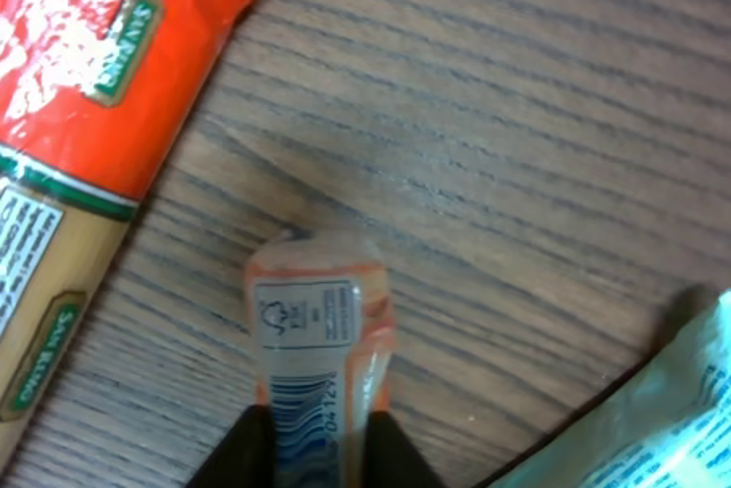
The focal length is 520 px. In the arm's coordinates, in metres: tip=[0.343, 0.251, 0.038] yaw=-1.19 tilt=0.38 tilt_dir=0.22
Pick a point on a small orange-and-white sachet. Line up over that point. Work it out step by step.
Small orange-and-white sachet: at (316, 327)
Where the gripper would land: (319, 436)
Error right in the image ≈ -0.001 m
Error up in the image ≈ 0.021 m
Image right, in the arm's axes = (cos(yaw), sin(yaw)) = (cos(-1.19), sin(-1.19)) = (0.372, -0.928)
Image up, in the arm's axes = (-sin(yaw), cos(yaw)) = (0.928, 0.372)
Move = error right × image right + error up × image up = -0.001 × (0.372, -0.928) + 0.021 × (0.928, 0.372) = (0.019, 0.009) m
Goal = tip + move = (0.343, 0.251) + (0.019, 0.009) = (0.362, 0.260) m
Length of the move = √(0.019² + 0.009²) = 0.021 m
Lined up to begin with (within 0.02 m)? 0.021 ≥ 0.02, so no
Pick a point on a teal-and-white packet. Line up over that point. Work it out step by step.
Teal-and-white packet: at (688, 438)
Where the gripper would land: (319, 436)
Error right in the image ≈ 0.082 m
Error up in the image ≈ -0.009 m
Image right, in the arm's axes = (cos(yaw), sin(yaw)) = (cos(-1.19), sin(-1.19)) = (0.372, -0.928)
Image up, in the arm's axes = (-sin(yaw), cos(yaw)) = (0.928, 0.372)
Move = error right × image right + error up × image up = 0.082 × (0.372, -0.928) + (-0.009) × (0.928, 0.372) = (0.022, -0.079) m
Goal = tip + move = (0.343, 0.251) + (0.022, -0.079) = (0.365, 0.172) m
Length of the move = √(0.022² + (-0.079)²) = 0.082 m
Lined up to begin with (within 0.02 m)? 0.082 ≥ 0.02, so no
